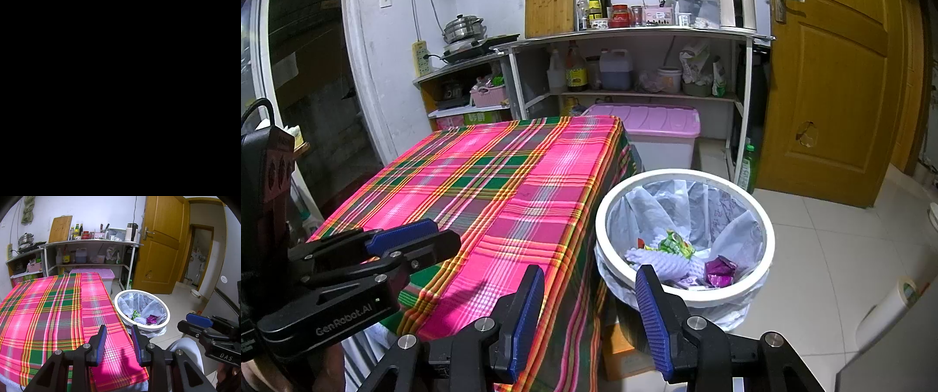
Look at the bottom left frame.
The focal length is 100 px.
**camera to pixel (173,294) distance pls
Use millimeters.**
1695 mm.

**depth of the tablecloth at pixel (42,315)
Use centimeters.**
22.0 cm.

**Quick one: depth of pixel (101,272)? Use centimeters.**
115.4 cm.

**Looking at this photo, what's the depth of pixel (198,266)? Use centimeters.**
254.3 cm.

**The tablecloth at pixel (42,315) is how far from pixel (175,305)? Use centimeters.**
160.6 cm.

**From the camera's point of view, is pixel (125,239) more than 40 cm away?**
Yes.

